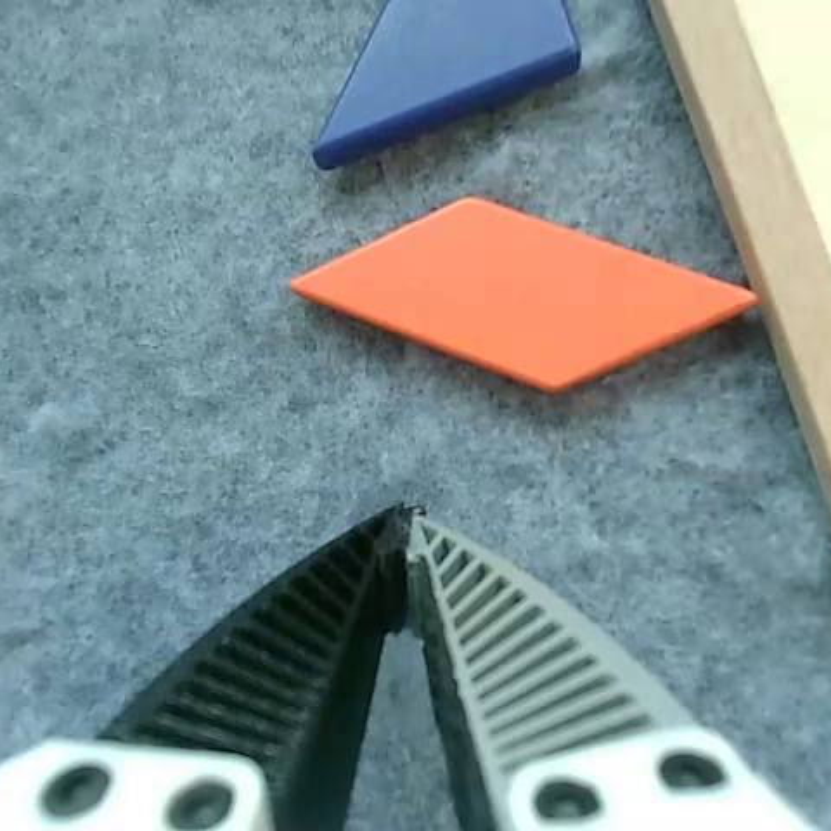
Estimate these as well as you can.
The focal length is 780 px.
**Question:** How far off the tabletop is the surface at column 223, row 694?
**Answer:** 4.8 centimeters.

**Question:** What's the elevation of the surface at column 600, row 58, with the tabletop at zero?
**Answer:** 0.0 centimeters.

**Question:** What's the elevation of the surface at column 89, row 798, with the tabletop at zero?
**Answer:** 6.4 centimeters.

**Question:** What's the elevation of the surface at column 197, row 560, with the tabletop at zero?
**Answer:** 0.0 centimeters.

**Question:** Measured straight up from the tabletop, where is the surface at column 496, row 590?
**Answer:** 2.9 centimeters.

